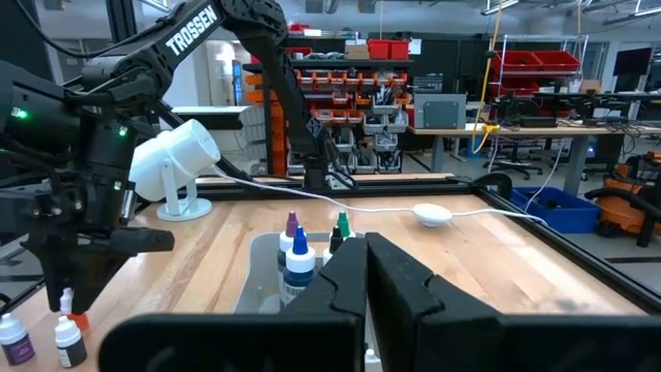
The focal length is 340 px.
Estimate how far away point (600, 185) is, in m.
3.000
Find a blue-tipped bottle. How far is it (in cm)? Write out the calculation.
Location: (300, 268)
Edges: (286, 266), (314, 266)
Apparent size = 314 - 286 = 28 px
True size: about 2.6 cm
Distance from the camera = focal length * true size / apparent size = 340 * 2.6 / 28 = 31.6 cm
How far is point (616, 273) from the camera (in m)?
0.426
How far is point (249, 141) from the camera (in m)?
2.695
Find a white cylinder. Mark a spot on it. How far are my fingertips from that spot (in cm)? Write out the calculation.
Where the fingertips would meet: at (364, 245), depth: about 10.9 cm
White cylinder: at (184, 145), depth: about 60.1 cm
Ahead = object depth - fingertip depth = 60.1 - 10.9 = 49.2 cm
Right of the fingertips: about -27.6 cm
Down from the fingertips: about -9.5 cm
Straight-line distance = sqrt(ahead^2 + right^2 + down^2) = sqrt(49.2^2 + (-27.6)^2 + (-9.5)^2) = 57.2 cm
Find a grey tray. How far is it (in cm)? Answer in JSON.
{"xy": [258, 301], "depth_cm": 36.8}
